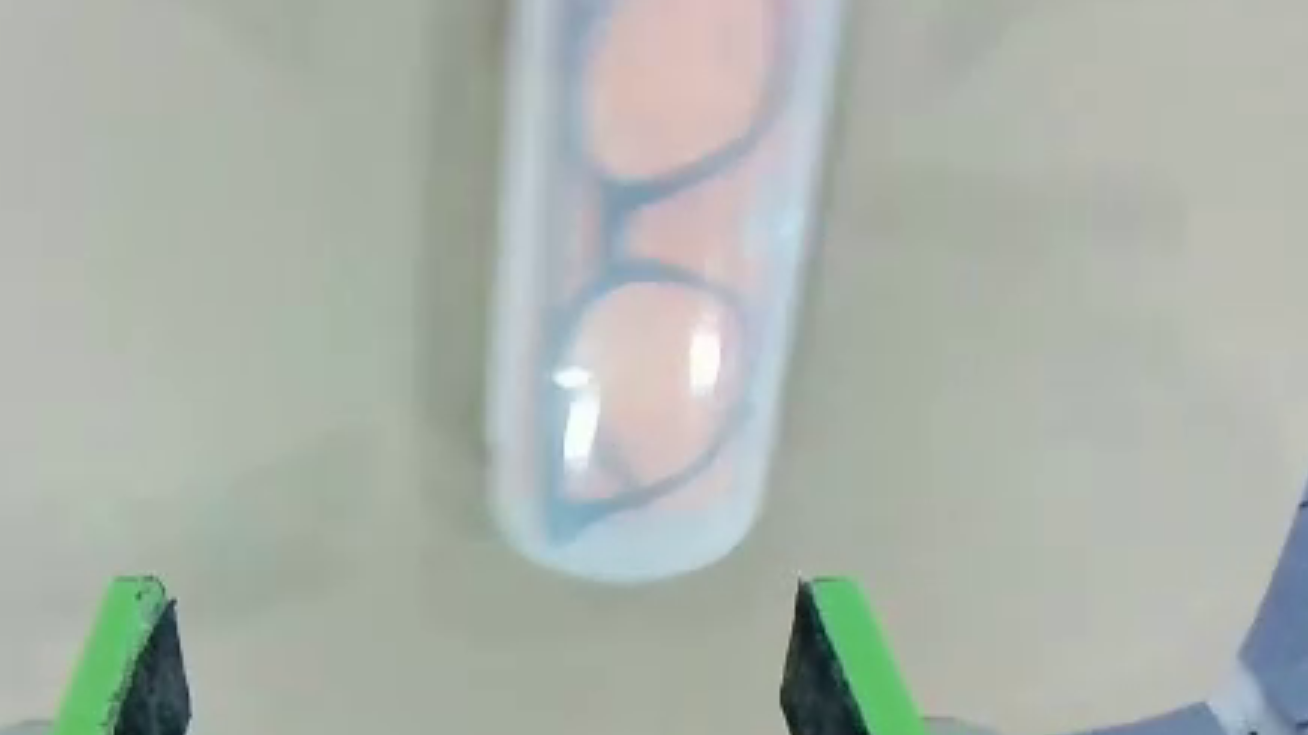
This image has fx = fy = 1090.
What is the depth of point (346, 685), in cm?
28.5
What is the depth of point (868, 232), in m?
0.24
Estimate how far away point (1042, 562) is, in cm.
28.8
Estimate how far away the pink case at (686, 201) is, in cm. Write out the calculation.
Physical size: about 7.2 cm
Opposite edges: (498, 181), (814, 215)
Apparent size = sqrt((814 - 498)^2 + (215 - 181)^2) = 318 px
Distance = focal length * physical size / apparent size = 1090 * 7.2 / 318 = 24.7 cm
